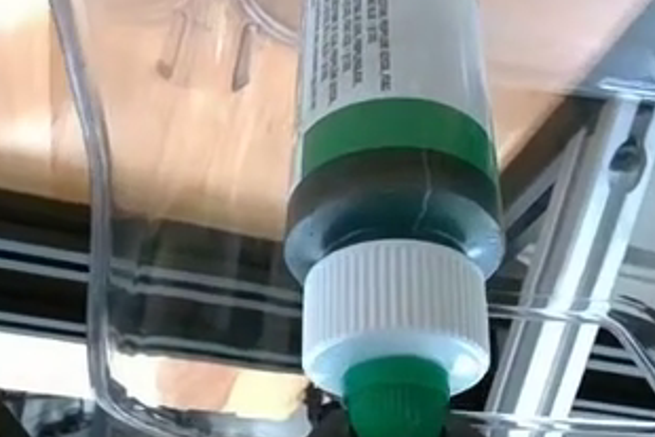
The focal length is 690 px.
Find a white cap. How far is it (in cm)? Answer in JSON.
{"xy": [396, 302], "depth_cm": 9.6}
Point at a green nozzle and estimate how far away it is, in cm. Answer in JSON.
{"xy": [396, 393], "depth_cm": 9.6}
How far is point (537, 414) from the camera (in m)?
0.228
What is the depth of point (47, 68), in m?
0.186
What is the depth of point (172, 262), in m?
0.261
